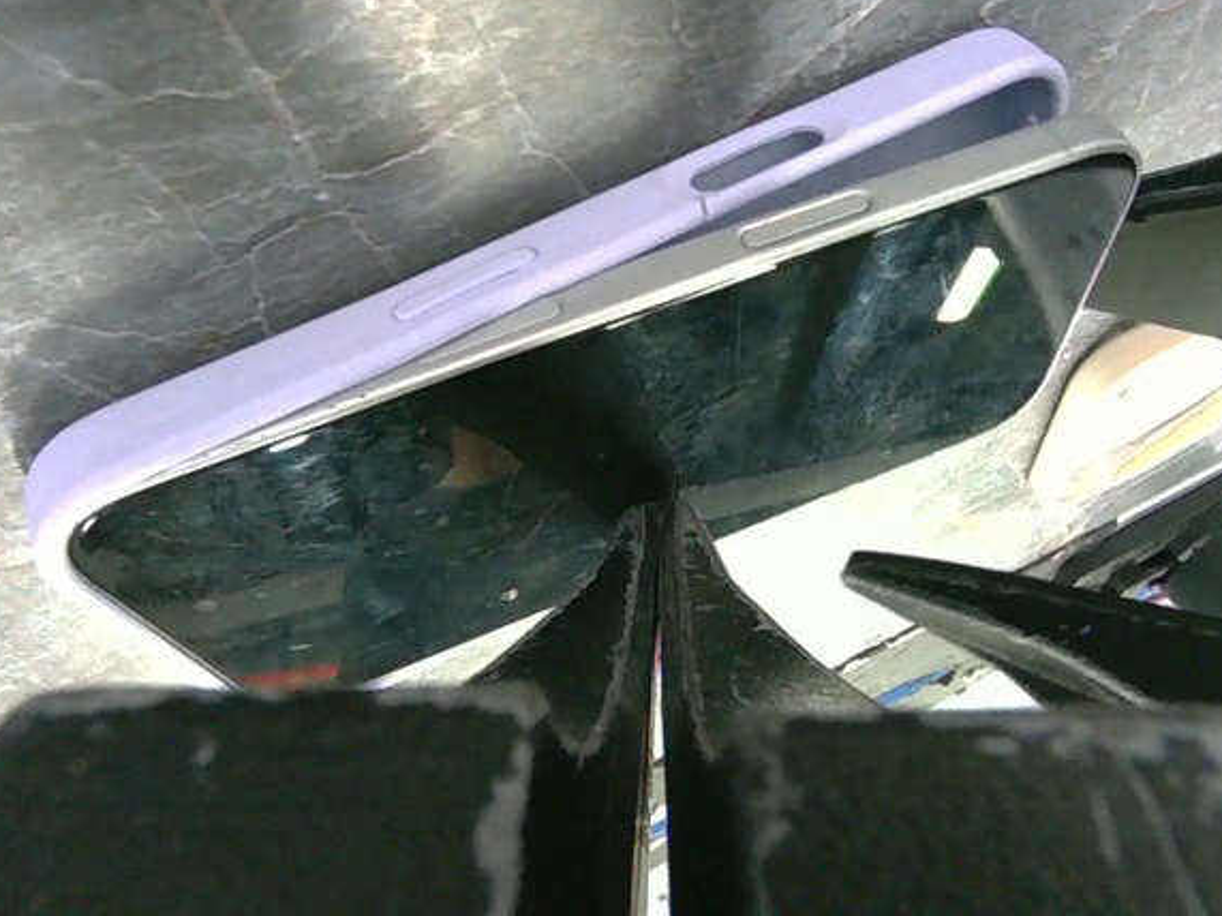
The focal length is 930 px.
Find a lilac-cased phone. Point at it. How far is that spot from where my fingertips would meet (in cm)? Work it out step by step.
Where the fingertips would meet: pixel (657, 521), depth ≈ 14.9 cm
Lilac-cased phone: pixel (979, 86), depth ≈ 12.6 cm
Ahead = object depth - fingertip depth = 12.6 - 14.9 = -2.3 cm
Right of the fingertips ≈ 4.4 cm
Down from the fingertips ≈ -6.2 cm
Distance = √(ahead² + right² + down²) = √((-2.3)² + 4.4² + (-6.2)²) = 7.9 cm
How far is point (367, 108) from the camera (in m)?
0.097
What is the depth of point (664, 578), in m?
0.108
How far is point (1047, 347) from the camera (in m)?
0.159
